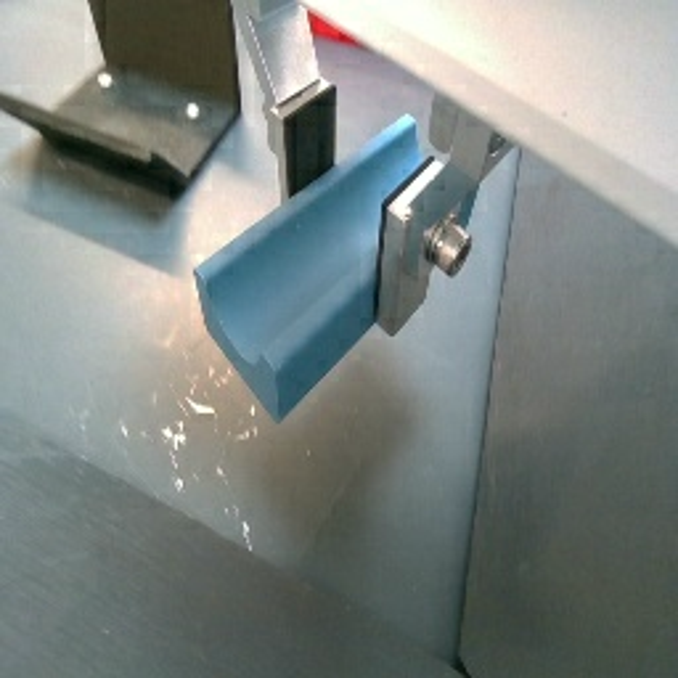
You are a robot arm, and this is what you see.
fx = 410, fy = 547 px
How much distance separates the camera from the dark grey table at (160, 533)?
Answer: The camera is 0.149m from the dark grey table at (160, 533).
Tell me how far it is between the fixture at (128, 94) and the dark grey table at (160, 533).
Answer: Around 0.265m, point to point.
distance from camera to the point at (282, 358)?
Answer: 0.106m, roughly.
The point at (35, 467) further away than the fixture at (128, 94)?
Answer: No.
